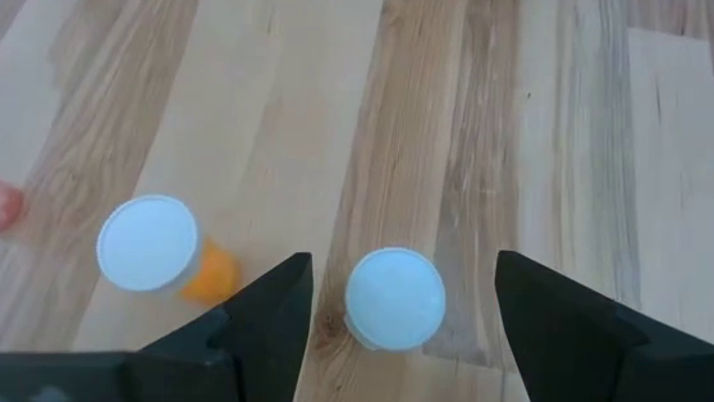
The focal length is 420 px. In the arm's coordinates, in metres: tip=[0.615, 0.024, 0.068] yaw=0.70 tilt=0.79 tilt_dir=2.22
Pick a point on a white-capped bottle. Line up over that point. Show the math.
White-capped bottle: at (396, 298)
Going straight down, the gripper lands at: (390, 267)
Gap right in the picture ≈ 0.001 m
Gap up in the picture ≈ -0.008 m
Picture right, in the arm's axes = (cos(yaw), sin(yaw)) = (cos(0.70), sin(0.70)) = (0.765, 0.644)
Picture up, in the arm's axes = (-sin(yaw), cos(yaw)) = (-0.644, 0.765)
Move = gap right * picture right + gap up * picture up = 0.001 * (0.765, 0.644) + (-0.008) * (-0.644, 0.765) = (0.006, -0.005) m
New position = tip + move = (0.615, 0.024) + (0.006, -0.005) = (0.621, 0.019) m
Length of the move = sqrt(0.006^2 + (-0.005)^2) = 0.008 m
Already lined up (within 0.02 m)? 0.008 < 0.02, so yes
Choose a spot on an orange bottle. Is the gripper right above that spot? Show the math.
Orange bottle: at (154, 249)
Going straight down, the gripper lands at: (390, 267)
Gap right in the picture ≈ -0.062 m
Gap up in the picture ≈ 0.003 m
Picture right, in the arm's axes = (cos(yaw), sin(yaw)) = (cos(0.70), sin(0.70)) = (0.765, 0.644)
Picture up, in the arm's axes = (-sin(yaw), cos(yaw)) = (-0.644, 0.765)
Move = gap right * picture right + gap up * picture up = -0.062 * (0.765, 0.644) + 0.003 * (-0.644, 0.765) = (-0.049, -0.038) m
New position = tip + move = (0.615, 0.024) + (-0.049, -0.038) = (0.566, -0.014) m
Length of the move = sqrt((-0.049)^2 + (-0.038)^2) = 0.062 m
Lined up (within 0.02 m)? 0.062 >= 0.02, so no
